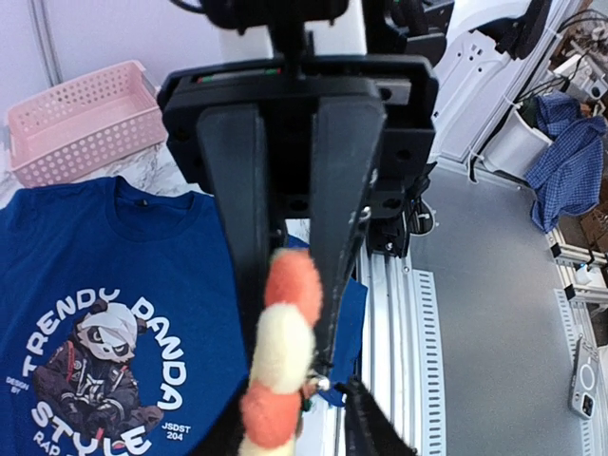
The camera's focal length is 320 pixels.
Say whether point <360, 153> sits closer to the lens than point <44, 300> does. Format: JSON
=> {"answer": true}
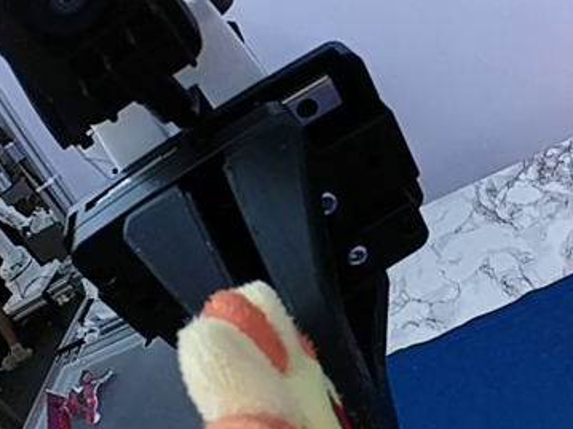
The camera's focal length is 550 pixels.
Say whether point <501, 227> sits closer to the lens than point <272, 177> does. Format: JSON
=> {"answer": false}
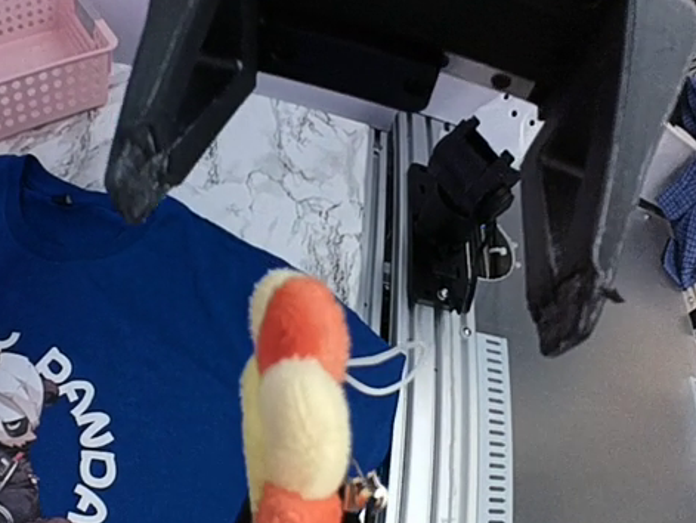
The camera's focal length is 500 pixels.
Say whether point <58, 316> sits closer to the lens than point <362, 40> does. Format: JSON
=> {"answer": false}
